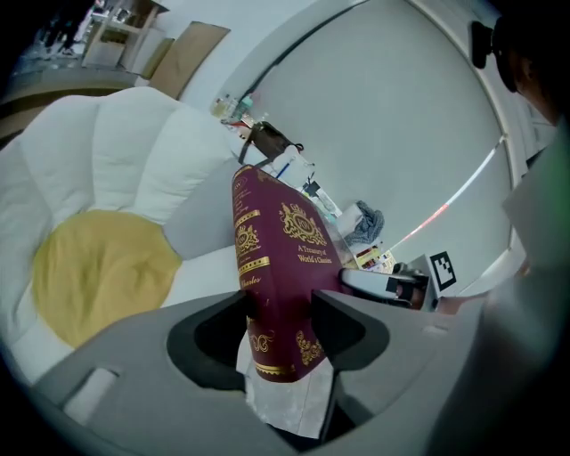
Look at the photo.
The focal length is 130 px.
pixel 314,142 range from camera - 87.5 cm
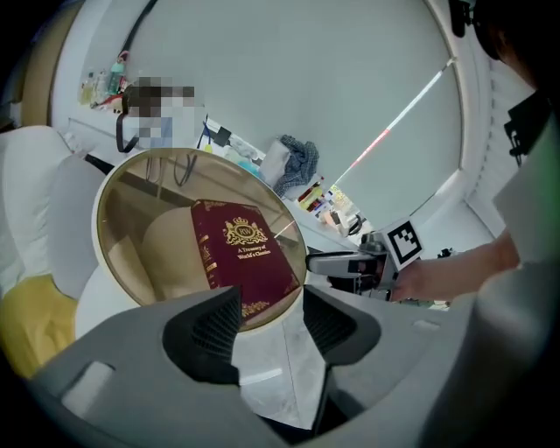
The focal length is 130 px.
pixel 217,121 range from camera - 61.5 cm
